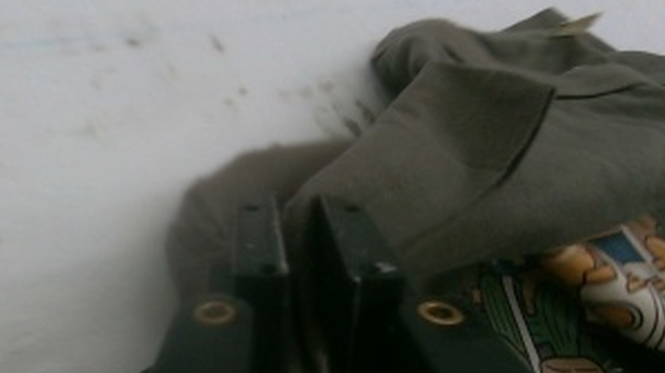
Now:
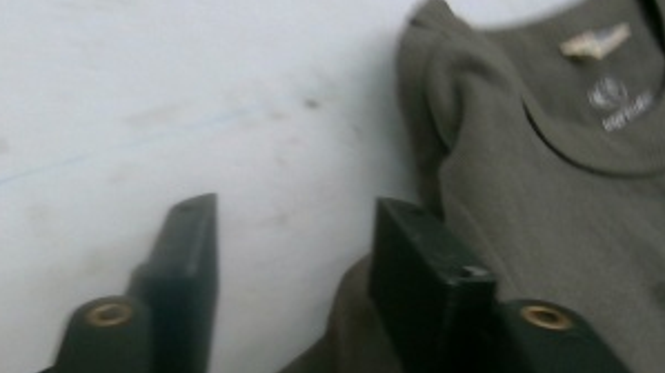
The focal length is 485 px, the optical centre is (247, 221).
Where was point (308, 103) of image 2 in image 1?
[129, 41]
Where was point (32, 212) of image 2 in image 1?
out of view
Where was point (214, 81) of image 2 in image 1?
[41, 10]
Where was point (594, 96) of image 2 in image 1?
moved
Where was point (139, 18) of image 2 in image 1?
out of view
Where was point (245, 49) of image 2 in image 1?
out of view
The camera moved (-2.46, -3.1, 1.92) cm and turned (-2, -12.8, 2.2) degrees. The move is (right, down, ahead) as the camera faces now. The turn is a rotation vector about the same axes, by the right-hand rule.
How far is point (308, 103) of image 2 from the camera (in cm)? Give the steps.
In image 1: (129, 41)
Lens distortion: small
With the camera's turn undone = (129, 41) rotated by (2, 12.8, -2.2) degrees = (232, 30)
Parallax in x = 232 - 308 = -76 px
Pixels from centre = 232 - 247 = -15 px
Depth = (focal length · move right - pixels from centre · move ahead) / parallax = (485 · (-2.46) - (-15) · 1.92) / (-76) = (-1193.1 - (-28.8)) / (-76) = -1164.3 / (-76) = 15.3 cm
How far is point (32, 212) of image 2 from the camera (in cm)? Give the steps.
In image 1: out of view, so can't triangulate
Estimated depth ≈ 12.8 cm
